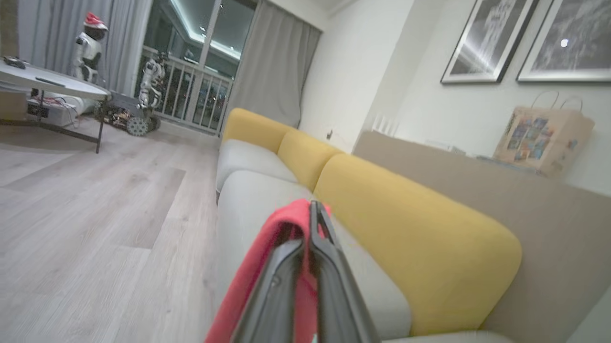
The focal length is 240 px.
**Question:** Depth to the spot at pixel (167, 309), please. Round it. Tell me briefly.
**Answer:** Around 3 feet.

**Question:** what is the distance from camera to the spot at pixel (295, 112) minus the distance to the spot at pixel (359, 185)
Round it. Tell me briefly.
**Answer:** by 8 feet

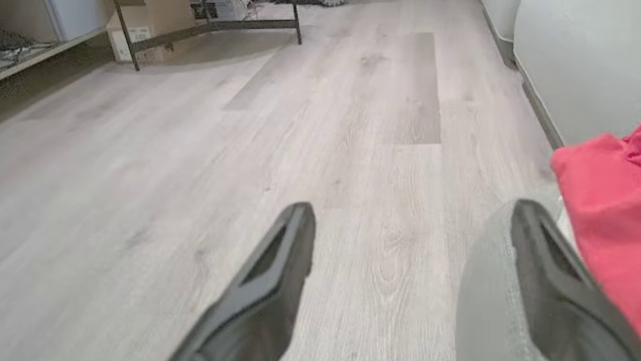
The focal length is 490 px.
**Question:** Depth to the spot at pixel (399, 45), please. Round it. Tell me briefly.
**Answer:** Around 7 feet.

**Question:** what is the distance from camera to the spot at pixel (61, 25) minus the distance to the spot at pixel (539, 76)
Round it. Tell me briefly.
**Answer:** by 3 feet

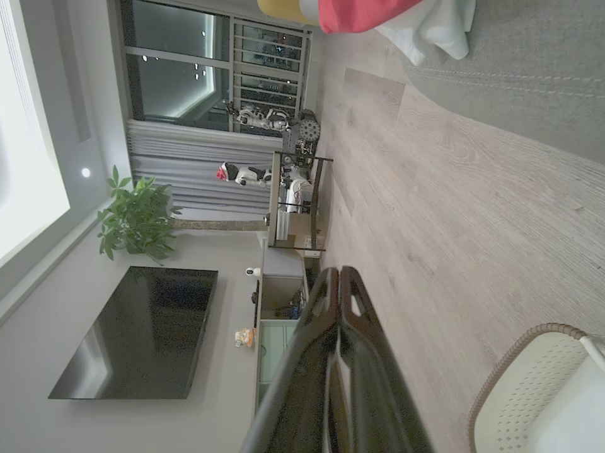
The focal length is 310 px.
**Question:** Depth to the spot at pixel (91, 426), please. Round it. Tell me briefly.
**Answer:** Around 6 feet.

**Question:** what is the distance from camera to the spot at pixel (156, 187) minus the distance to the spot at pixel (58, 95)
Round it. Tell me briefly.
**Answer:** by 2 feet

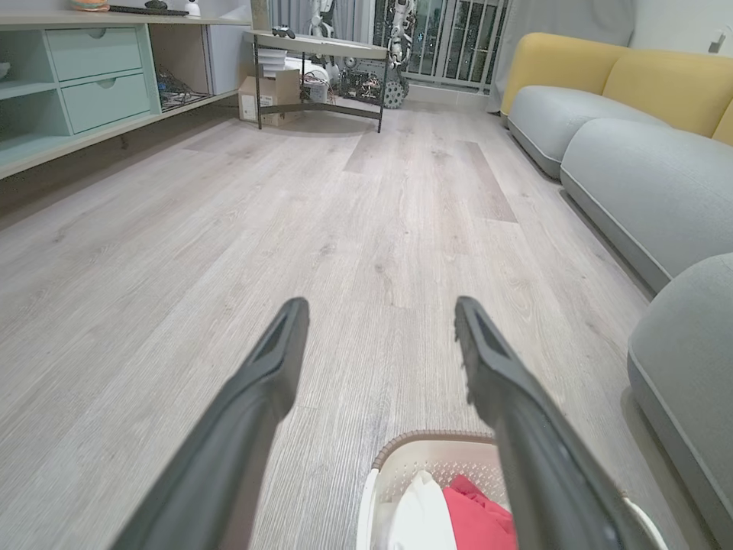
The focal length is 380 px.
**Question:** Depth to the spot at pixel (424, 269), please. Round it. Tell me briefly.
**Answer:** Around 3 feet.

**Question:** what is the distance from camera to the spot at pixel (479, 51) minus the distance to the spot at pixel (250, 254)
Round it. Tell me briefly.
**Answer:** by 8 feet

